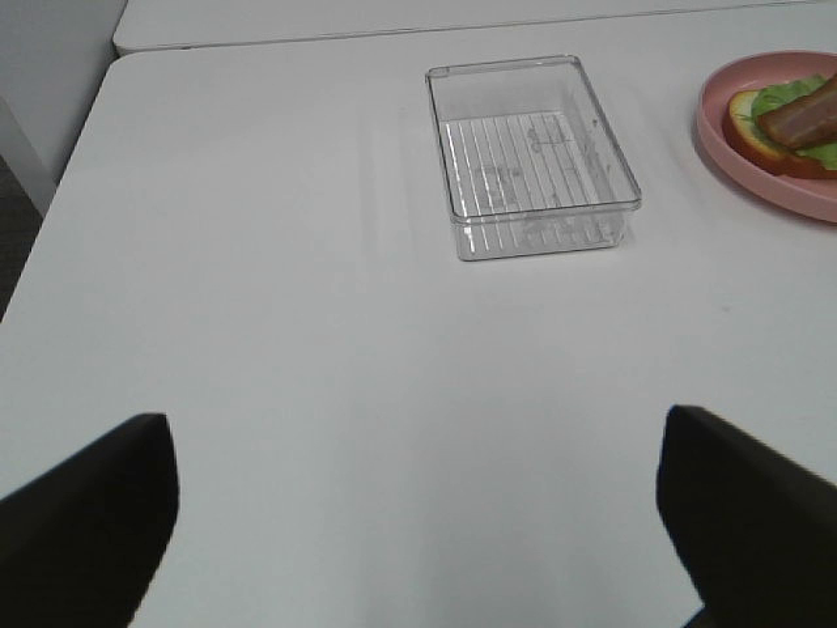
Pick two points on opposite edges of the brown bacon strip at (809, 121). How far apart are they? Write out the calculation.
True size ≈ 3.8 cm
Endpoints: (797, 100), (821, 143)
Size in the image = sqrt((821 - 797)^2 + (143 - 100)^2) = 49 px
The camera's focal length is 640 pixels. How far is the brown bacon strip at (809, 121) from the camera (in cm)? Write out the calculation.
Distance from the camera = focal length * true size / size in the image = 640 * 3.8 / 49 = 49.6 cm
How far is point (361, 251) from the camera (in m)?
0.49
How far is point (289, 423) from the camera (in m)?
0.40
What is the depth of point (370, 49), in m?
0.67
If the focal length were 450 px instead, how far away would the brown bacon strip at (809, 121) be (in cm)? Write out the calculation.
Distance from the camera = focal length * true size / size in the image = 450 * 3.8 / 49 = 34.9 cm
